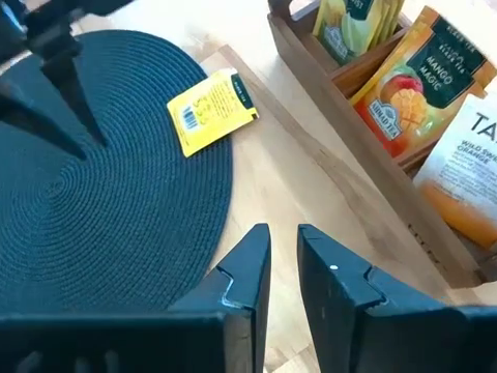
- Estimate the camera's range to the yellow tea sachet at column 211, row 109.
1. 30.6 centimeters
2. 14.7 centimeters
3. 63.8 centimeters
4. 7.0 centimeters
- 1
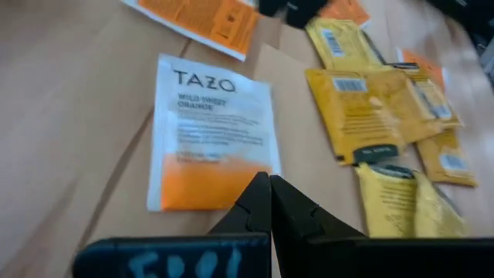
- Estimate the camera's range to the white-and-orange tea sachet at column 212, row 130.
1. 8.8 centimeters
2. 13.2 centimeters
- 2
